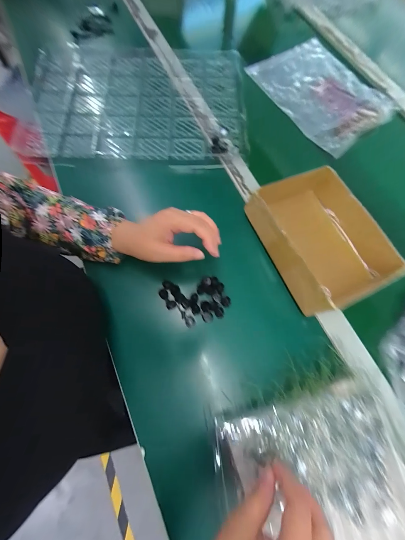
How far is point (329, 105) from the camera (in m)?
0.46
